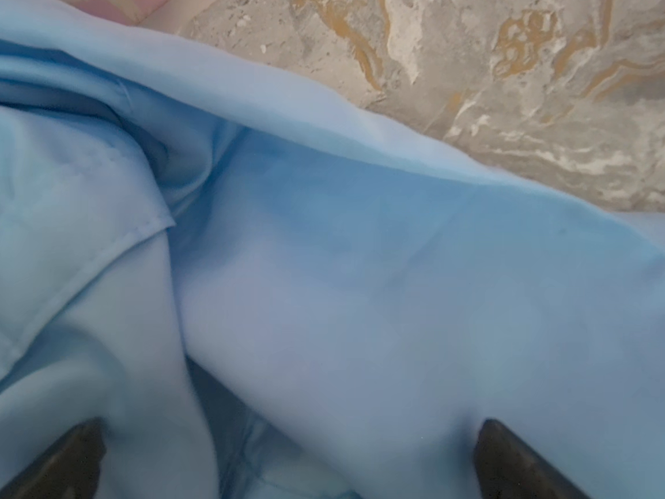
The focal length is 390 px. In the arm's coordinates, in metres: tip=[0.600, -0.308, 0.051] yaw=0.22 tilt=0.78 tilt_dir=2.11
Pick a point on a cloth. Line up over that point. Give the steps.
Cloth: at (97, 206)
Going straight down, the gripper lands at: (302, 429)
Gap right in the picture: about -0.037 m
Gap up in the picture: about 0.052 m
Picture right, in the arm's axes = (cos(yaw), sin(yaw)) = (cos(0.22), sin(0.22)) = (0.976, 0.218)
Picture up, in the arm's axes = (-sin(yaw), cos(yaw)) = (-0.218, 0.976)
Move = gap right * picture right + gap up * picture up = -0.037 * (0.976, 0.218) + 0.052 * (-0.218, 0.976) = (-0.047, 0.043) m
Goal = tip + move = (0.600, -0.308) + (-0.047, 0.043) = (0.553, -0.265) m
Length of the move = sqrt((-0.047)^2 + 0.043^2) = 0.064 m
Lined up before moving (within 0.02 m)? 0.064 >= 0.02, so no
